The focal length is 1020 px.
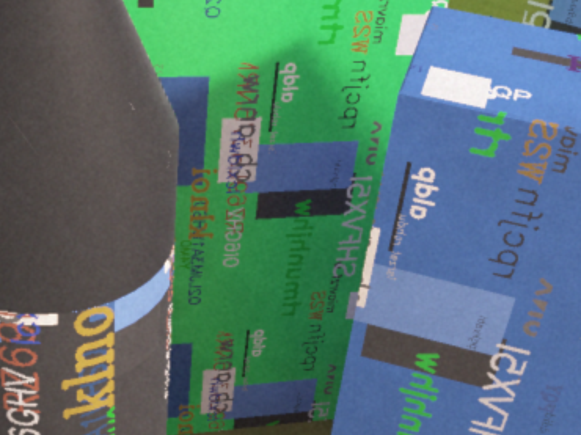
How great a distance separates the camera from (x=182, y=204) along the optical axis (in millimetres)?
367

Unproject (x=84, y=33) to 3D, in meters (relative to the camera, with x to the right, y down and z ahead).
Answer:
(-0.050, -0.044, 0.250)

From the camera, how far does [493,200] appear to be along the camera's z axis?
0.277 meters

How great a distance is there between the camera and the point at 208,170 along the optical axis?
361 mm

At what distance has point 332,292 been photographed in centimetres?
41.0

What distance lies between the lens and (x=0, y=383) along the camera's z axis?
291 millimetres

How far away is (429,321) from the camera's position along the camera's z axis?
0.305 meters

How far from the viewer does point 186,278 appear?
388 mm

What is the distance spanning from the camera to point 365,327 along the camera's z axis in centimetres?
31.3

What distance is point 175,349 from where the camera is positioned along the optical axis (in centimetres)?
40.8
